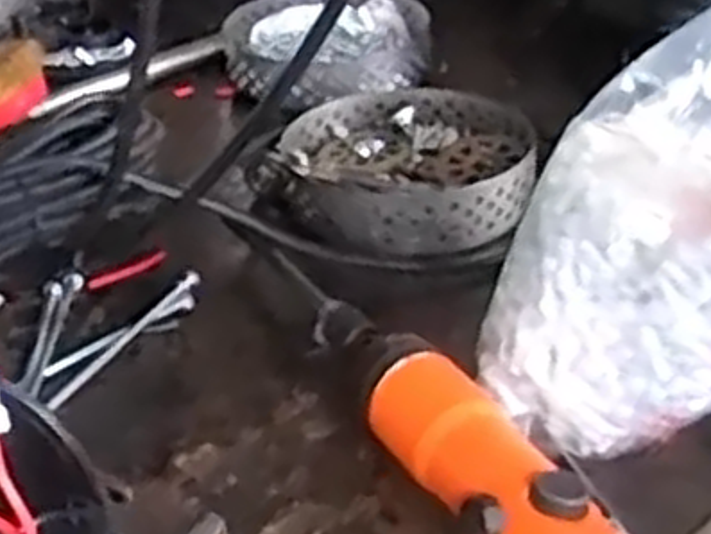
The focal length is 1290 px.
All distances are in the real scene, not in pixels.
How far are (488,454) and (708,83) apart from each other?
0.16m

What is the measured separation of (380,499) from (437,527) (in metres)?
0.03

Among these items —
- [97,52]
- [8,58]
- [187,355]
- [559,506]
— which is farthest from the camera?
[97,52]

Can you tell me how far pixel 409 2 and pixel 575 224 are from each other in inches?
16.77

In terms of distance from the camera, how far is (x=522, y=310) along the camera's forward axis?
1.619ft

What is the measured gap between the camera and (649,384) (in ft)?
1.54

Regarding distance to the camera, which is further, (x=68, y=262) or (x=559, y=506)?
(x=68, y=262)

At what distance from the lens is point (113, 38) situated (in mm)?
869

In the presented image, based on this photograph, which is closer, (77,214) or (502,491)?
(502,491)

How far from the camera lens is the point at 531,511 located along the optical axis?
1.388ft

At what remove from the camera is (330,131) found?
71.8 cm

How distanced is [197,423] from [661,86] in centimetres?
22.9

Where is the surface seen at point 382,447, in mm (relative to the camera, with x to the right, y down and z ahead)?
(11, 70, 502)

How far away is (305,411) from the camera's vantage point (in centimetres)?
53.5

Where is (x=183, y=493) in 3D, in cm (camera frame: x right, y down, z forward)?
(-6.6, 8.7, 49.6)

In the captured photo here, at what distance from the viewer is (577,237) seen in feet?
1.55

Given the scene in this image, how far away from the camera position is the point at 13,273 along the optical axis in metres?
0.58

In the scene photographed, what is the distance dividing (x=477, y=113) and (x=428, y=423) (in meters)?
0.29

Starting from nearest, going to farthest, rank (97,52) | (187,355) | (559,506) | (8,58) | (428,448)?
1. (559,506)
2. (428,448)
3. (187,355)
4. (8,58)
5. (97,52)

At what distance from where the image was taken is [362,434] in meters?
0.52

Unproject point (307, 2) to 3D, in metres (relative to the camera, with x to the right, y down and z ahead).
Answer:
(-0.033, -0.180, 0.885)

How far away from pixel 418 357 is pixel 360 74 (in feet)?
1.06
